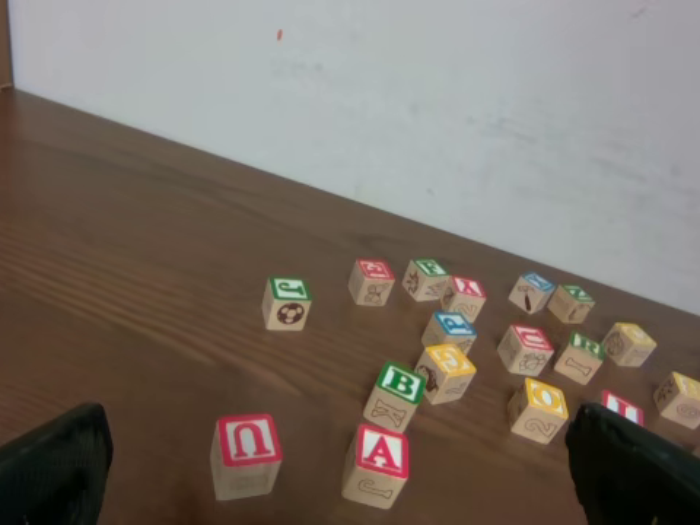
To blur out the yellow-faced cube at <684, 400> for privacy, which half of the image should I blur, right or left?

right

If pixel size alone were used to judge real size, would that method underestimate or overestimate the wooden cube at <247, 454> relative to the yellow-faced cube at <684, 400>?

overestimate

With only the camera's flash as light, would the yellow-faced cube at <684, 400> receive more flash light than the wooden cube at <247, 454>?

no

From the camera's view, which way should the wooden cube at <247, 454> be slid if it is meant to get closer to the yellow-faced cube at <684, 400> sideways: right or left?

right

